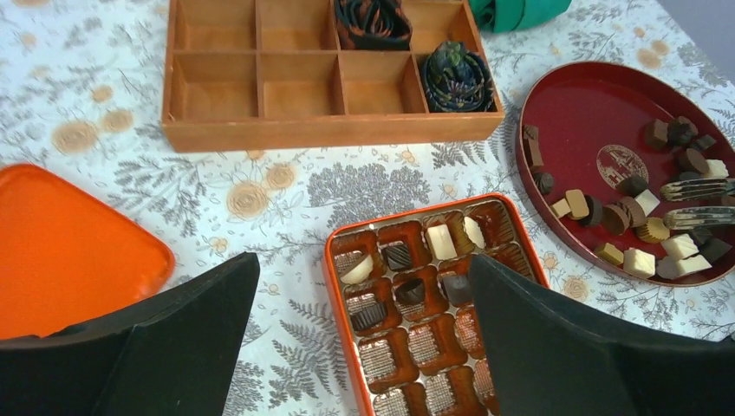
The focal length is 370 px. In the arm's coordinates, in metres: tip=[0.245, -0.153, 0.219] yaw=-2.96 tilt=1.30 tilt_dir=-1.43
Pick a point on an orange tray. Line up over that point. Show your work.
Orange tray: pixel (85, 264)
Spot straight below the gripper: (334, 323)
Error right in the picture ≈ -0.217 m
Error up in the picture ≈ 0.046 m
Picture right, in the arm's axes = (cos(yaw), sin(yaw)) = (cos(-2.96), sin(-2.96)) = (-0.984, -0.181)
Picture up, in the arm's axes = (-sin(yaw), cos(yaw)) = (0.181, -0.984)
Move = error right × picture right + error up × picture up = -0.217 × (-0.984, -0.181) + 0.046 × (0.181, -0.984) = (0.222, -0.006) m
New position = tip + move = (0.245, -0.153) + (0.222, -0.006) = (0.467, -0.159) m
Distance to move = √(0.222² + (-0.006)²) = 0.222 m
Already lined up (within 0.02 m)? 0.222 ≥ 0.02, so no
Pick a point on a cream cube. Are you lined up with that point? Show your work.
Cream cube: pixel (639, 260)
Spot straight below the gripper: (334, 323)
Error right in the picture ≈ 0.323 m
Error up in the picture ≈ 0.072 m
Picture right, in the arm's axes = (cos(yaw), sin(yaw)) = (cos(-2.96), sin(-2.96)) = (-0.984, -0.181)
Picture up, in the arm's axes = (-sin(yaw), cos(yaw)) = (0.181, -0.984)
Move = error right × picture right + error up × picture up = 0.323 × (-0.984, -0.181) + 0.072 × (0.181, -0.984) = (-0.305, -0.129) m
New position = tip + move = (0.245, -0.153) + (-0.305, -0.129) = (-0.060, -0.282) m
Distance to move = √((-0.305)² + (-0.129)²) = 0.331 m
Lined up (within 0.02 m)? 0.331 ≥ 0.02, so no
